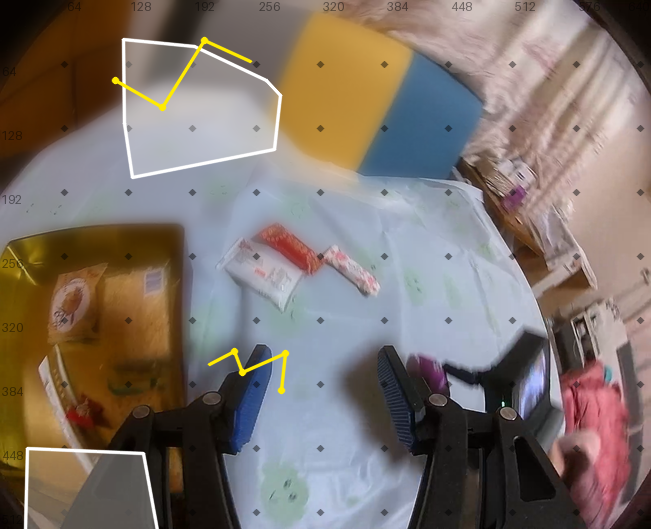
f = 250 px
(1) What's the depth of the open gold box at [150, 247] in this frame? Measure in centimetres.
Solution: about 22.1 cm
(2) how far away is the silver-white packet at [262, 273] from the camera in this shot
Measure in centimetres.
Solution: about 26.8 cm
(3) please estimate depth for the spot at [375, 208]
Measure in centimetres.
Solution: about 44.6 cm
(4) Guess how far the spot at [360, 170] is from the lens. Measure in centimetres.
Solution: about 86.9 cm
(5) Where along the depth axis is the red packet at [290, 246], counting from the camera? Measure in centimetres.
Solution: about 29.5 cm
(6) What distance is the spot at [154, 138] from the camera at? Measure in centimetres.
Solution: about 33.6 cm
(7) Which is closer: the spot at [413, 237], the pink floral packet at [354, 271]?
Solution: the pink floral packet at [354, 271]
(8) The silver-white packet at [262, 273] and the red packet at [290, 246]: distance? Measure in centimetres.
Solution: about 5.1 cm
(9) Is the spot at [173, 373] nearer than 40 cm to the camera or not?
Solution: yes
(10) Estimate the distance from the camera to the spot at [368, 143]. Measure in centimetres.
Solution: about 79.1 cm
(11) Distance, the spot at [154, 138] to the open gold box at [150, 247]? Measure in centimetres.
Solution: about 29.8 cm
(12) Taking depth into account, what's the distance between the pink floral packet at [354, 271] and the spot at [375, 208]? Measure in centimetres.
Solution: about 18.5 cm
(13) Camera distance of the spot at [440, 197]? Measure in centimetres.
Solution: about 80.7 cm
